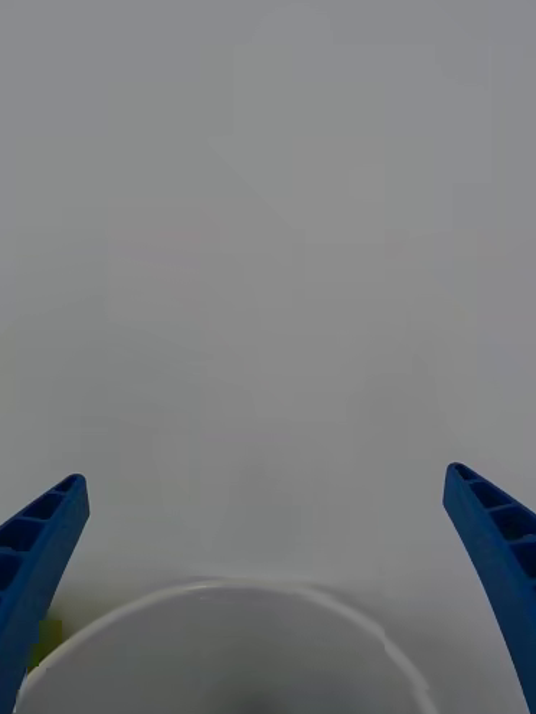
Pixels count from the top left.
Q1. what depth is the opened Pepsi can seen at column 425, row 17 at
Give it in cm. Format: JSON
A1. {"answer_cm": null}

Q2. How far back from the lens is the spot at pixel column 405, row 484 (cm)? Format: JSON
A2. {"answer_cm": 30.6}

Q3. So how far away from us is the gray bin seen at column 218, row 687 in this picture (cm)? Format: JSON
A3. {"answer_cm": 33.1}

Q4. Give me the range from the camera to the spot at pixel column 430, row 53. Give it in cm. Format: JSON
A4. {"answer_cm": 26.4}

